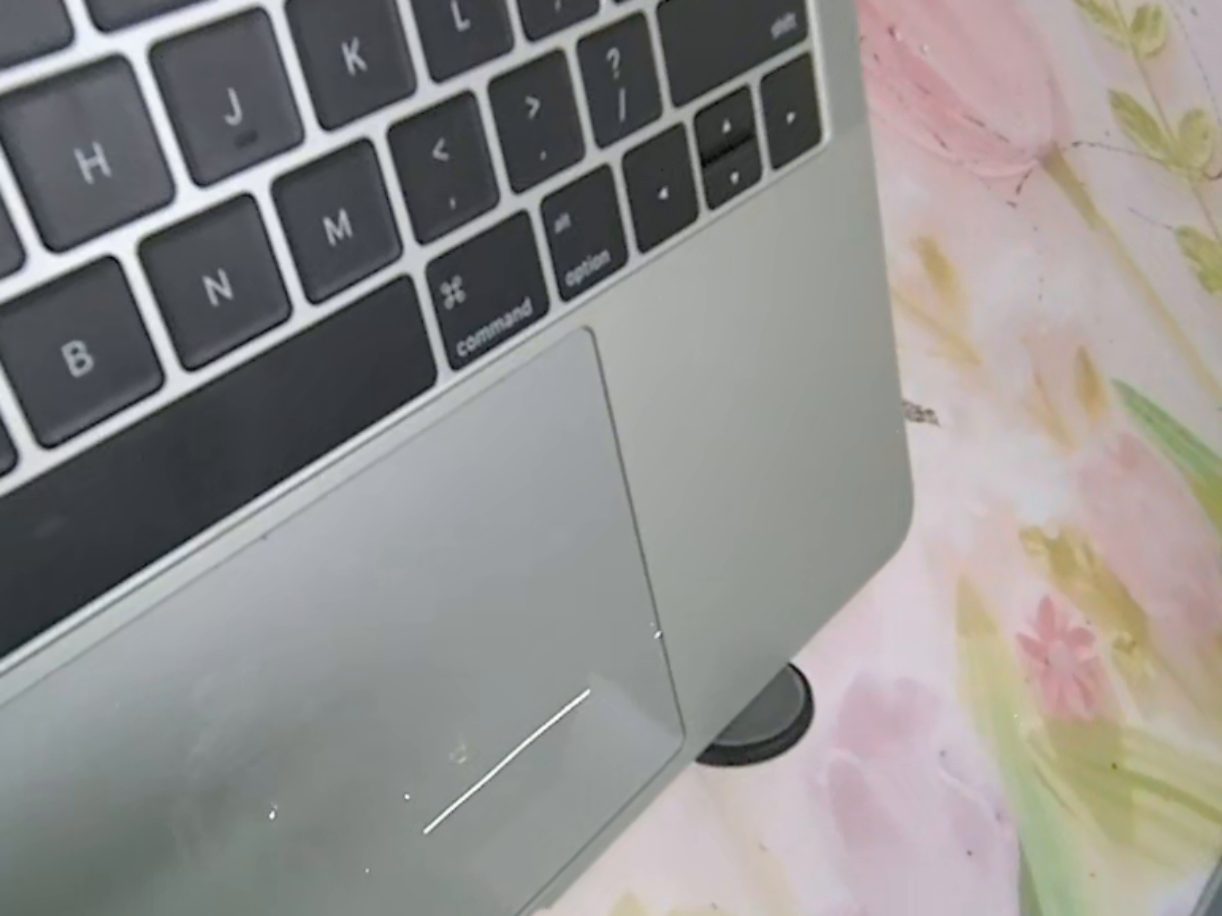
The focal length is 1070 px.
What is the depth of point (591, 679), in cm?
19.0
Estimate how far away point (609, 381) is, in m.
0.181
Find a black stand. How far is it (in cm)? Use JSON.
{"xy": [782, 709], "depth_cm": 21.7}
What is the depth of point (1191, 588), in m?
0.304
